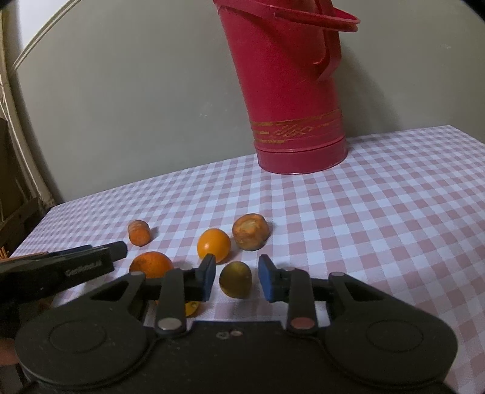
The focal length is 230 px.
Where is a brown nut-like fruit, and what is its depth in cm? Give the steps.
Position in the image: (250, 229)
Endpoints: (244, 215), (258, 249)
Size in pixels = √((258 - 244)² + (249 - 215)²) = 37 px
Physical size ≈ 3.5 cm
Distance from the camera = focal length × physical size / size in pixels = 230 × 3.5 / 37 = 21.8 cm
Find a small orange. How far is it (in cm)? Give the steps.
Position in the image: (214, 241)
Endpoints: (198, 240), (230, 248)
Size in pixels = √((230 - 198)² + (248 - 240)²) = 33 px
Physical size ≈ 3.0 cm
Distance from the camera = focal length × physical size / size in pixels = 230 × 3.0 / 33 = 20.9 cm
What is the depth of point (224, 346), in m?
0.049
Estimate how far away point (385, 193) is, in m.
0.216
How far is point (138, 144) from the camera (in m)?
0.473
